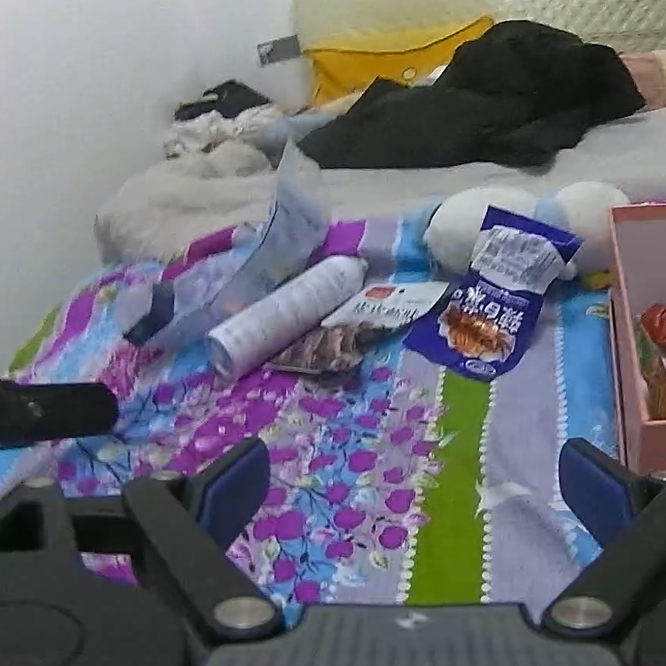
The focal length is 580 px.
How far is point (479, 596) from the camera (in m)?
0.31
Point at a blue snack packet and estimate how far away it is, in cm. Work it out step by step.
Pixel: (481, 329)
Edges: (450, 367), (543, 222)
Size in the image = sqrt((543 - 450)^2 + (367 - 222)^2) = 172 px
Actual size: about 16.8 cm
Depth = focal length * actual size / size in the image = 580 * 16.8 / 172 = 56.7 cm
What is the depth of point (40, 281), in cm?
126.2
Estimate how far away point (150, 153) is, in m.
1.78
